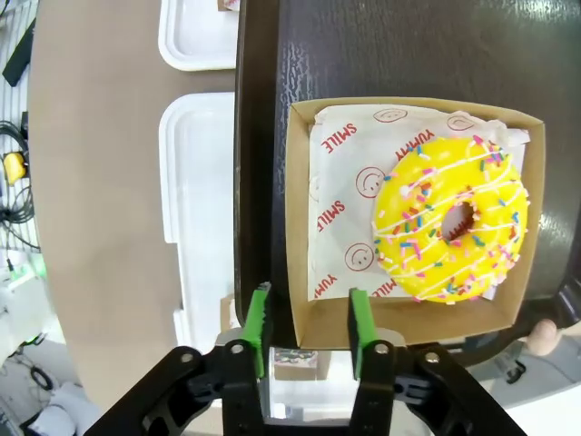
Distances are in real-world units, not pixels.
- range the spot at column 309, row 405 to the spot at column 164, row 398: 448 mm.
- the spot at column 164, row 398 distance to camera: 82 mm.
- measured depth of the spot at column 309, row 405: 461 mm.
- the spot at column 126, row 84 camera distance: 365 mm.
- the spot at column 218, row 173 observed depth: 389 mm.
